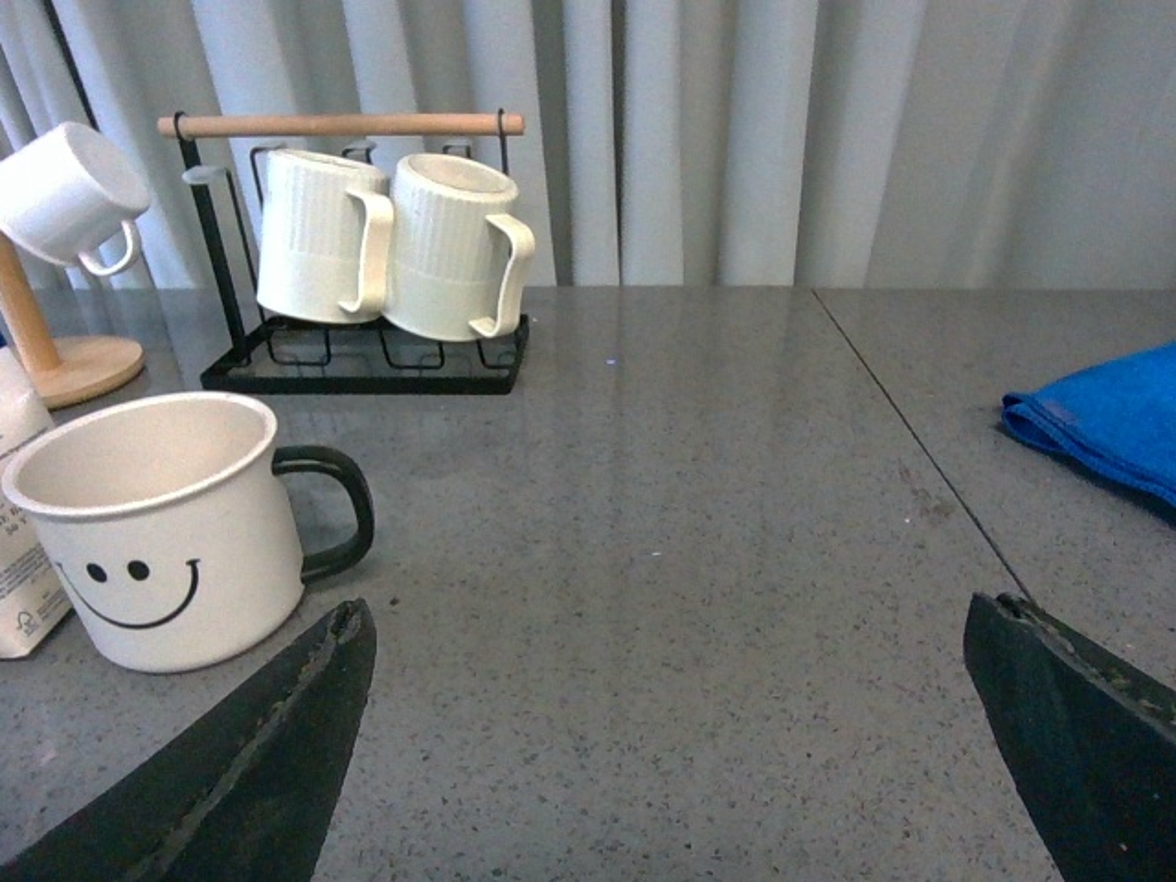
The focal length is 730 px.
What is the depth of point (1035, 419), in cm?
43.5
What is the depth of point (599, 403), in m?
0.503
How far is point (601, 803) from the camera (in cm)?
24.4
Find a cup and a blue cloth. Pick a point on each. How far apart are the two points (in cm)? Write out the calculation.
Cup: pixel (157, 522), depth ~ 25.0 cm
Blue cloth: pixel (1103, 430), depth ~ 41.6 cm
Difference across the image ~ 44.6 cm
Depth difference = 41.6 - 25.0 = 16.6 cm
Straight-line distance = sqrt(difference across the image**2 + depth difference**2) = sqrt(44.6**2 + 16.6**2) = 47.6 cm
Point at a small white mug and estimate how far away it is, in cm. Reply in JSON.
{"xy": [72, 192], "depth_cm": 45.9}
